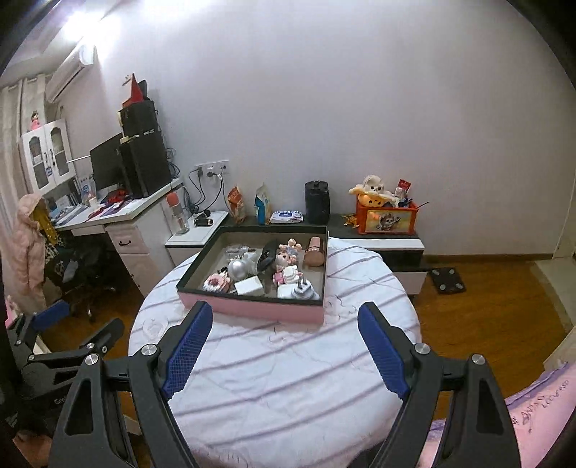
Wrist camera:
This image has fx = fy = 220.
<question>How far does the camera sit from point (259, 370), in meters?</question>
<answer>0.300m.</answer>
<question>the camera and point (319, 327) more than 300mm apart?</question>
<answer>Yep.</answer>
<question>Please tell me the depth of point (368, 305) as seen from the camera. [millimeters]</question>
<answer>112mm.</answer>
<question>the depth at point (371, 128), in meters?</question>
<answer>1.052m.</answer>
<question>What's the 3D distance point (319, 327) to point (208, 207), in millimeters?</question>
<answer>1333mm.</answer>
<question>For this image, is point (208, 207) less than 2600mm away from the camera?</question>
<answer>Yep.</answer>
